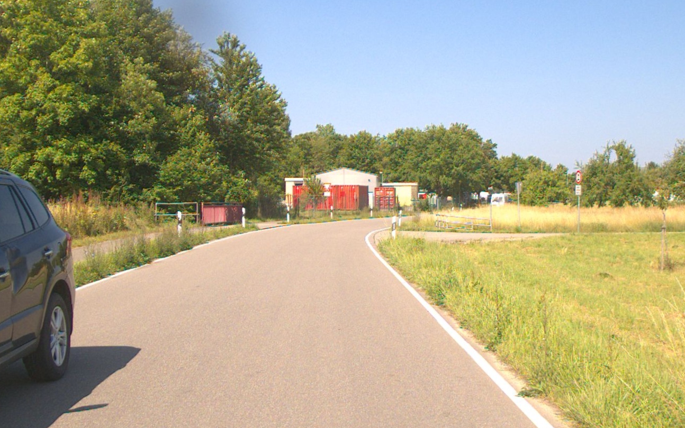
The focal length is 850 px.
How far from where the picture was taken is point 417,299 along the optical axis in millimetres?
13497

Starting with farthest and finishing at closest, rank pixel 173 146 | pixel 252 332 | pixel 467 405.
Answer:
pixel 173 146 > pixel 252 332 > pixel 467 405

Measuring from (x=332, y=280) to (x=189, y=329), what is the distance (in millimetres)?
6711

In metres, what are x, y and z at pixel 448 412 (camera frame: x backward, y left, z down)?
(-6.25, -0.77, 1.38)

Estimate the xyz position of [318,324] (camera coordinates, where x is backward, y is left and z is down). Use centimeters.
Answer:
(-1055, 29, 130)

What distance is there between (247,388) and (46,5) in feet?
139

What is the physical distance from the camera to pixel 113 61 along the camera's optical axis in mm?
56299

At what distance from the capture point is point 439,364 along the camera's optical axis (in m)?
8.19

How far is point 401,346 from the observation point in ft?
29.3

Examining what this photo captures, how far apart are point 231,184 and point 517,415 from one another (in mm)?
51438

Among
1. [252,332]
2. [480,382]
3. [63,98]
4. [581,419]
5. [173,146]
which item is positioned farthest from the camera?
[173,146]

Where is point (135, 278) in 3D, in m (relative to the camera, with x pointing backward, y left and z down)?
(-17.02, 4.12, 1.22)

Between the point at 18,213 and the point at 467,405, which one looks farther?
the point at 18,213

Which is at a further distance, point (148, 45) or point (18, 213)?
point (148, 45)

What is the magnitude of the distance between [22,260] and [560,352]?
440 centimetres

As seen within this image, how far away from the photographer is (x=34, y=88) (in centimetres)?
4351

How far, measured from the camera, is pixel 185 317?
11086mm

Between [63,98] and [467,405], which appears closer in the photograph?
[467,405]

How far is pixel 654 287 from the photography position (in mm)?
20852

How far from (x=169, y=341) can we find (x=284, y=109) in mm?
54587

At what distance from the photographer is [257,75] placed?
62715 mm

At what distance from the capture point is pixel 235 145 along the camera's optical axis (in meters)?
60.7

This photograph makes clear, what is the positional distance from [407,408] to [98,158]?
40991mm
